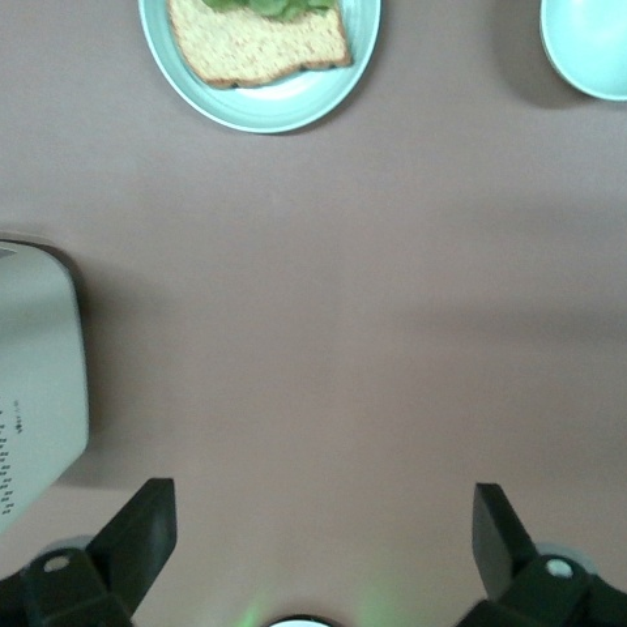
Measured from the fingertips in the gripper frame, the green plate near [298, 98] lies 4.2 centimetres left, 23.2 centimetres up and 30.4 centimetres forward.
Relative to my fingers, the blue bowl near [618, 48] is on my right.
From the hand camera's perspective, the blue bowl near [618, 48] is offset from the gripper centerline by 26.4 centimetres up.
